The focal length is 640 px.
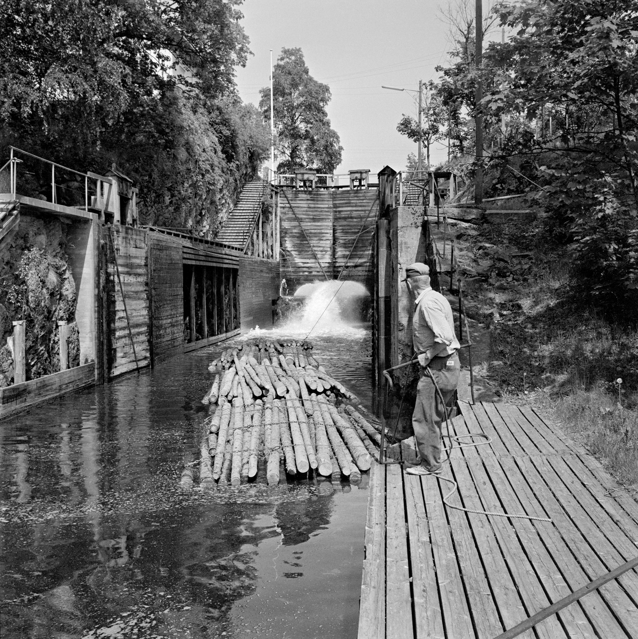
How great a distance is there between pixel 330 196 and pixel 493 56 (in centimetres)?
2934

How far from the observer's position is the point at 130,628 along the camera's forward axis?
465cm

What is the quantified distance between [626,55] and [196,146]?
23088 mm

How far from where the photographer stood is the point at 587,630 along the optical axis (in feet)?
11.2

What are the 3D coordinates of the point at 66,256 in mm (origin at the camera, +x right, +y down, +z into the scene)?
(-5692, -1420, 14438)

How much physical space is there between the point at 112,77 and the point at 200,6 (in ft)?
18.7

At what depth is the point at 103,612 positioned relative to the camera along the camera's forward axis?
4875 millimetres

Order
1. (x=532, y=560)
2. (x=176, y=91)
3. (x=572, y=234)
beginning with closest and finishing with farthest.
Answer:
(x=532, y=560) < (x=572, y=234) < (x=176, y=91)

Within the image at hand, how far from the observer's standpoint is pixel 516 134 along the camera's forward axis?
12672 mm

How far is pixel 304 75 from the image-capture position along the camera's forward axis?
57.2 metres

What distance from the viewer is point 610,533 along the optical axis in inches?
181

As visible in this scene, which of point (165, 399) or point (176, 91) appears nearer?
point (165, 399)

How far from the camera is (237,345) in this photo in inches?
955

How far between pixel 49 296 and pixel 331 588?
10224mm

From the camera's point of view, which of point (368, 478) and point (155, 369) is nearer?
point (368, 478)

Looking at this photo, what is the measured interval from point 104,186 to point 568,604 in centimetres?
1517

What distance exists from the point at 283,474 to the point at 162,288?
11787 mm

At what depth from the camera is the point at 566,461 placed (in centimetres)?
631

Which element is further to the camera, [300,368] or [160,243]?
[160,243]

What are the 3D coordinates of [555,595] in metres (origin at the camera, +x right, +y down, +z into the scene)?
(1.39, 1.62, 3.76)

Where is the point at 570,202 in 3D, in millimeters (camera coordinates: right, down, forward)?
(3743, -1749, 9555)

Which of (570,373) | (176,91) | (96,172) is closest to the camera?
(570,373)

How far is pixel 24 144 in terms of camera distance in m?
19.3
